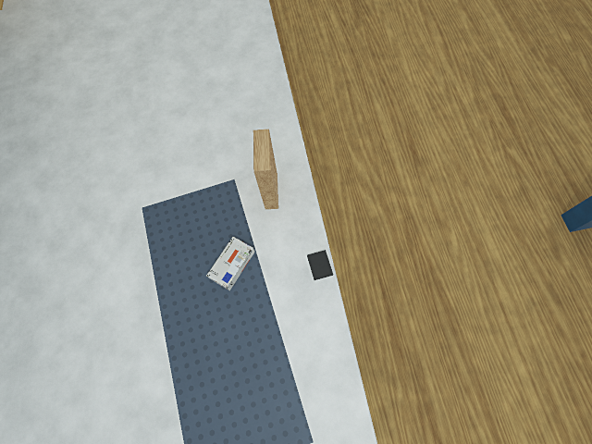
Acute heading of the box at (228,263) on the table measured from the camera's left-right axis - 60°
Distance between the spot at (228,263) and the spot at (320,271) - 19.2 cm
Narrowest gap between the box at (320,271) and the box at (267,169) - 13.1 cm
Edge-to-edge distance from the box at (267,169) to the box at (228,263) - 9.7 cm
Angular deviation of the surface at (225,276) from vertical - 90°
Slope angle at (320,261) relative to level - 0°
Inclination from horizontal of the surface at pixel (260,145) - 0°
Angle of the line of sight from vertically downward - 22°
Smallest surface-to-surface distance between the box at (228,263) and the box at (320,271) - 11.5 cm
